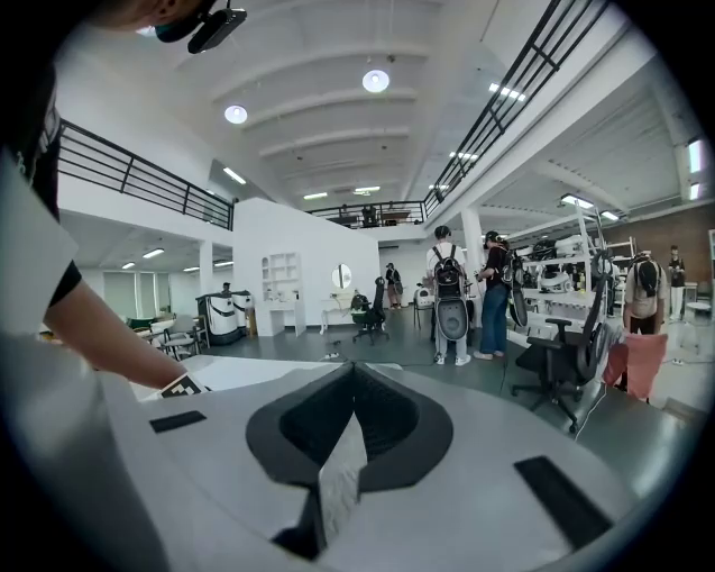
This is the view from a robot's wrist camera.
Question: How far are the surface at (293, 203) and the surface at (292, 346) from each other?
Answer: Around 676 centimeters.

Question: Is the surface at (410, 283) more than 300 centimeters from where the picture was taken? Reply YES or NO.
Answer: YES.

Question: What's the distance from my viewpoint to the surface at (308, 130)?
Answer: Around 393 centimeters.

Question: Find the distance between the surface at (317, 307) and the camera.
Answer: Around 370 centimeters.

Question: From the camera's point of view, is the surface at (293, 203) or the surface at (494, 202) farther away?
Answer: The surface at (293, 203).

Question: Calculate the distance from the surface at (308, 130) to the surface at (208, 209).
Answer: Around 367 centimeters.

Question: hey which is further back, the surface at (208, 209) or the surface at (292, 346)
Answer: The surface at (208, 209).

